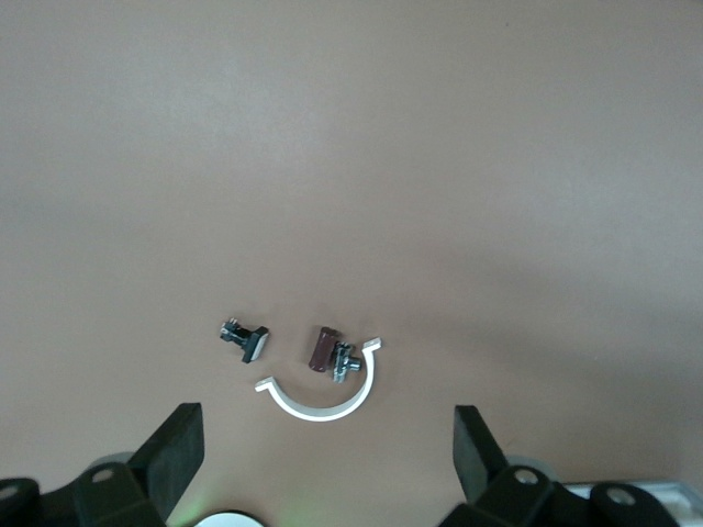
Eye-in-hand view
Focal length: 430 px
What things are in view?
Gripper fingers, a white curved piece, two small connector-like parts
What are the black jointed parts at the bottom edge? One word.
Gripper
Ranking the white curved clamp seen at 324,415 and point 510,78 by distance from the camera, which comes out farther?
The white curved clamp seen at 324,415
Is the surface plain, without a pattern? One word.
Yes
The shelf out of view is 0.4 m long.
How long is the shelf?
The shelf is 0.4 m long.
